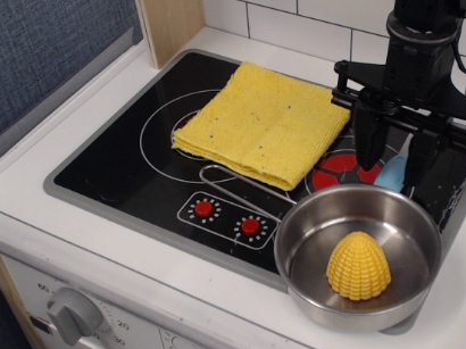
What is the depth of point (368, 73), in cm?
43.5
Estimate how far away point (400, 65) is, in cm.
40.4
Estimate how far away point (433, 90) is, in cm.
41.8
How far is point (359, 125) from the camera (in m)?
0.44
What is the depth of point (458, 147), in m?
0.43
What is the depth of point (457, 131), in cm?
42.6
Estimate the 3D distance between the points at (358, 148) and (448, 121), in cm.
6.5
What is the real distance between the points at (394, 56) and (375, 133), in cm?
6.3
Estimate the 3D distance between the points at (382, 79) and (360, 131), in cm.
3.7
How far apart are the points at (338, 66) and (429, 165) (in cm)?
8.5
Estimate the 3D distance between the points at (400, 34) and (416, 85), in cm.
3.6
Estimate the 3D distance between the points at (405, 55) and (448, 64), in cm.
4.3
